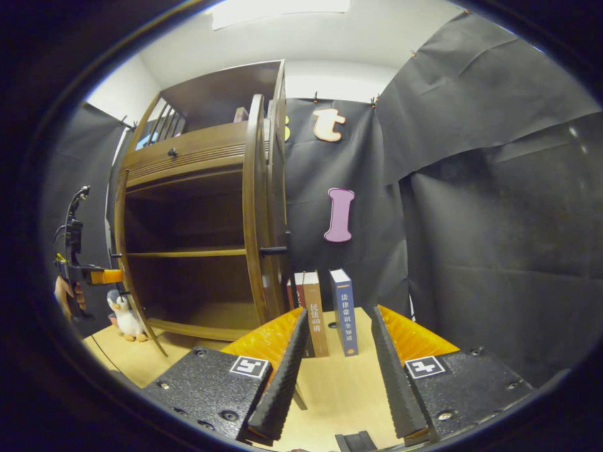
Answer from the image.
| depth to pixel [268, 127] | 0.495m. |
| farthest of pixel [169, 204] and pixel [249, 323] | Pixel [169, 204]. |
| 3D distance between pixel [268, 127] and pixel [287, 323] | 0.539m. |
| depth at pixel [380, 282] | 1.160m. |
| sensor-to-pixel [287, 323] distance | 0.120m. |
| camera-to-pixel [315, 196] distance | 1.154m. |
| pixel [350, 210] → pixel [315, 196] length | 0.226m. |
